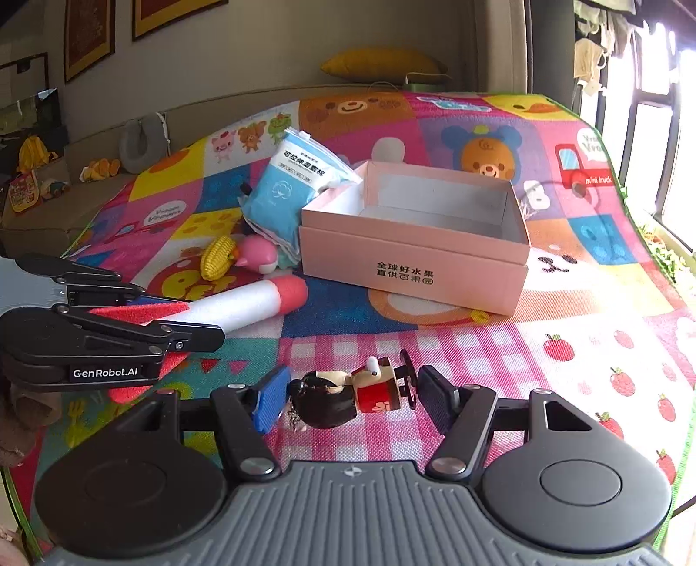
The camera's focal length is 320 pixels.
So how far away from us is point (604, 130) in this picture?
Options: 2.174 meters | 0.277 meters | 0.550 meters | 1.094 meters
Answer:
2.174 meters
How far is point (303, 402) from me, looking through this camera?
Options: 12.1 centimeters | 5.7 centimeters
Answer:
12.1 centimeters
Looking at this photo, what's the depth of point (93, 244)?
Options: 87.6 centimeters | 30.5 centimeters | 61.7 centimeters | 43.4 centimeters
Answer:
43.4 centimeters
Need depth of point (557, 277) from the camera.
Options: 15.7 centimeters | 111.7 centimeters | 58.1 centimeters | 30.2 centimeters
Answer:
30.2 centimeters
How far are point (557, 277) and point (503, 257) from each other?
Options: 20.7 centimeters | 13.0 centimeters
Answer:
13.0 centimeters
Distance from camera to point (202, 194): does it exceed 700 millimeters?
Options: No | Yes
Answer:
No
